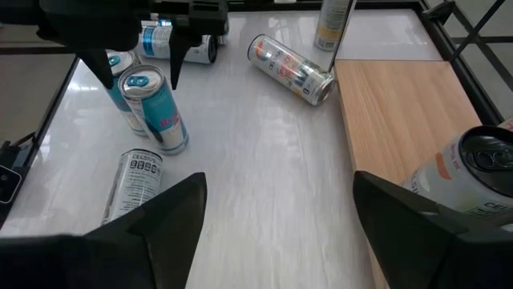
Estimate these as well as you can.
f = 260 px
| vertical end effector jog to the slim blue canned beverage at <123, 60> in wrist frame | up 4.0 cm |
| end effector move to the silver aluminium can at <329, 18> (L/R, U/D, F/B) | right 12.0 cm, up 10.1 cm, forward 41.5 cm |
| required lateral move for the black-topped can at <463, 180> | right |
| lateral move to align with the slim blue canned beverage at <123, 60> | left 17.1 cm |
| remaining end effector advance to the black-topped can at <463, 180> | 5.7 cm |
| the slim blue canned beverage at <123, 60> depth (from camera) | 31.5 cm |
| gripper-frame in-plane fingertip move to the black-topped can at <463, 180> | right 12.9 cm, down 2.8 cm |
